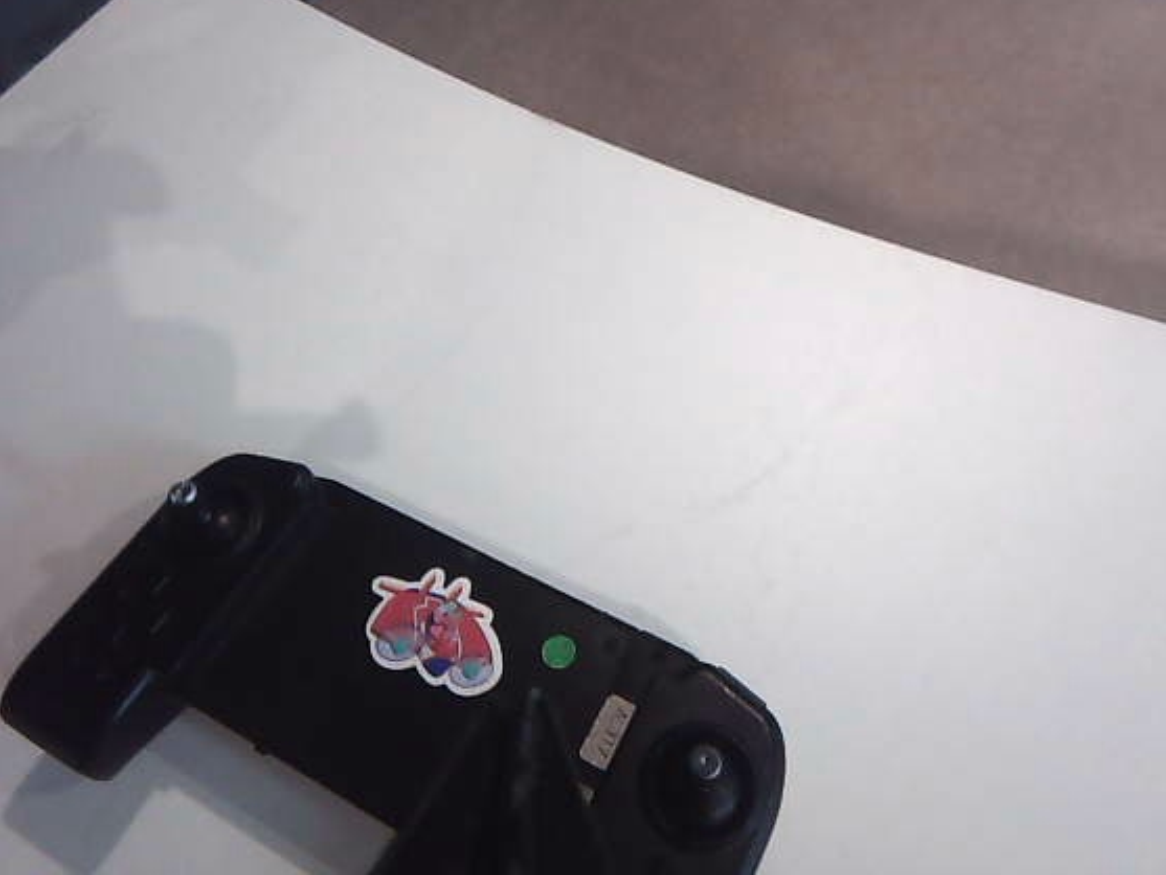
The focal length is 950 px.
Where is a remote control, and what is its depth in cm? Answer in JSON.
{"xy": [279, 603], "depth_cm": 29.7}
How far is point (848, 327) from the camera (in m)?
0.37
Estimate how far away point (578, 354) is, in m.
0.37
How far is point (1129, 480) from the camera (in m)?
0.33
